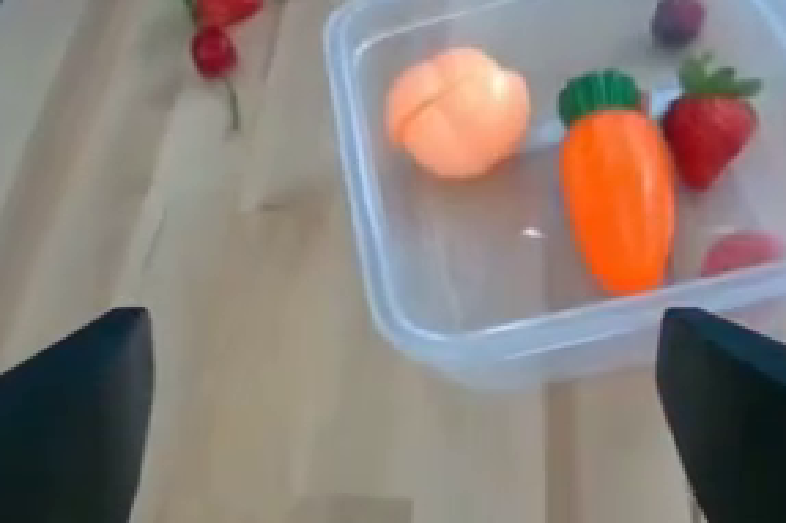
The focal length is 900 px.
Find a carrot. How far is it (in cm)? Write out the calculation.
Pixel: (623, 193)
Opposite edges: (563, 185), (672, 179)
Apparent size = √((672 − 563)² + (185 − 179)²) = 109 px
True size ≈ 3.7 cm
Depth = focal length × true size ÷ apparent size = 900 × 3.7 ÷ 109 = 30.6 cm
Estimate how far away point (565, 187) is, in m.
0.326
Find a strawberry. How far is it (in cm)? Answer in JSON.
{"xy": [707, 127], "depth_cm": 32.4}
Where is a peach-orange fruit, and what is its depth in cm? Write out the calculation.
Pixel: (458, 113)
Opposite edges: (387, 113), (529, 113)
Apparent size = 529 − 387 = 142 px
True size ≈ 5.4 cm
Depth = focal length × true size ÷ apparent size = 900 × 5.4 ÷ 142 = 34.2 cm
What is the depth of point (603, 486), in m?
0.283
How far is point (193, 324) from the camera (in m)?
0.359
